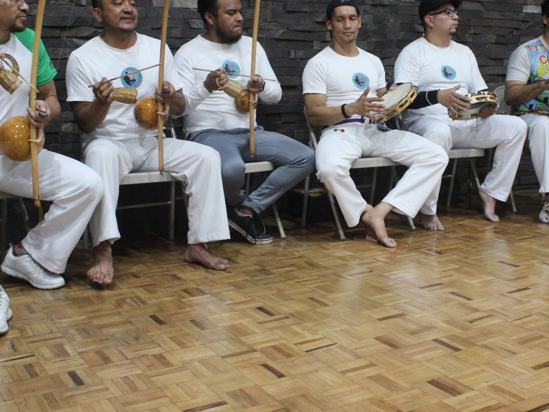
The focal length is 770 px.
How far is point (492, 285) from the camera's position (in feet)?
9.86

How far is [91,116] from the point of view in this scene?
329 cm

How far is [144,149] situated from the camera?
3.48m

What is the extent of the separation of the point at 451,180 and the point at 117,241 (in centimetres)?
209

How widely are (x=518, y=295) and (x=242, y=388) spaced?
1.28 m

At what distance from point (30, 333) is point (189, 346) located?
55 cm

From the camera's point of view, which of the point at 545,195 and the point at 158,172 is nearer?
the point at 158,172

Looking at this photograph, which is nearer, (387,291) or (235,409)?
(235,409)

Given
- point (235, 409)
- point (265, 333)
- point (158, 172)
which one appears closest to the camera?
point (235, 409)

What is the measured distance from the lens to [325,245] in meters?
3.75

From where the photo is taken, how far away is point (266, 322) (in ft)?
8.64

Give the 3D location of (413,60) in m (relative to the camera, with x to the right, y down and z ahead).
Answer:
(0.76, -0.80, 4.15)

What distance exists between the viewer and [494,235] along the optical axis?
12.8 ft

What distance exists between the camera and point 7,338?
2.55m

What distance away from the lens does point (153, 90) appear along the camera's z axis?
11.5 feet

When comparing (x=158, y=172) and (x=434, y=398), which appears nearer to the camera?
(x=434, y=398)

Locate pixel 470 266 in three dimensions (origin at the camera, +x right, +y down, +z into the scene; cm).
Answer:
(85, 26, 330)

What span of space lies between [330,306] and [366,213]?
42.9 inches

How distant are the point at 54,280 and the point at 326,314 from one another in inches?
43.7

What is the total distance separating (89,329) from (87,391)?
0.51 m

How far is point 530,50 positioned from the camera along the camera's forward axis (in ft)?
14.1

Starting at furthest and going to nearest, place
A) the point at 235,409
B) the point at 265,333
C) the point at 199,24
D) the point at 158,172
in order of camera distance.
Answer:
the point at 199,24, the point at 158,172, the point at 265,333, the point at 235,409

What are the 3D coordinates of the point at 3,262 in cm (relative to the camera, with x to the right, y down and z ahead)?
(-107, 22, 315)
